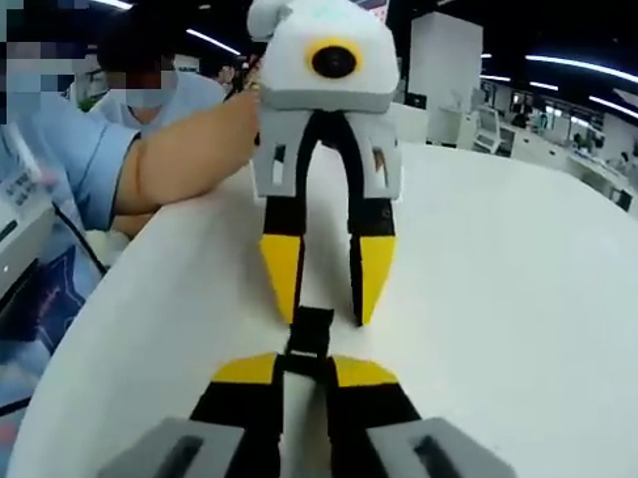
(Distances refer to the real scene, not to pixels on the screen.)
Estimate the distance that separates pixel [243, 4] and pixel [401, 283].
521.0 cm
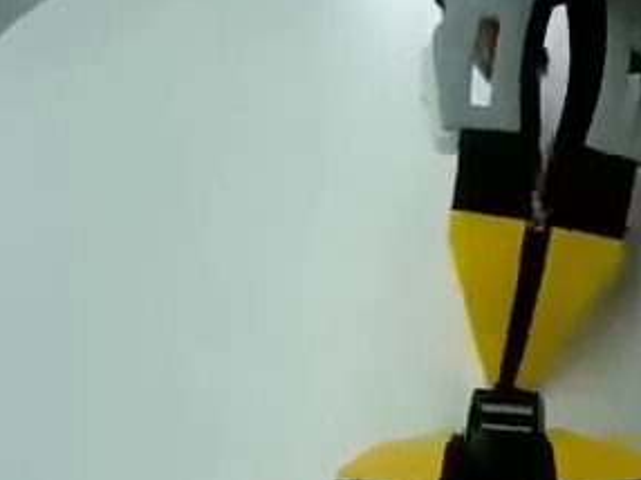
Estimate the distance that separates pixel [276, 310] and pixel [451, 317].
6.4 cm
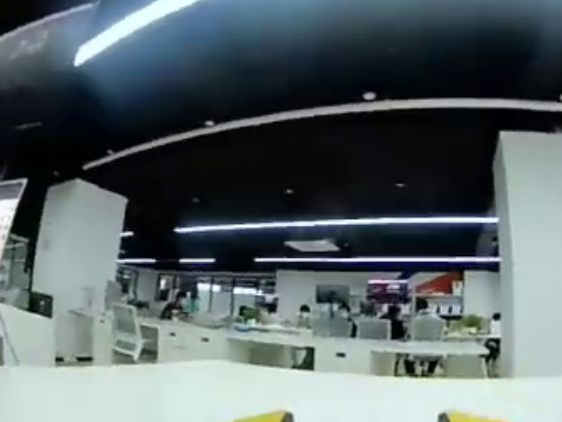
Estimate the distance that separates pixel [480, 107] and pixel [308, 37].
138.2 cm
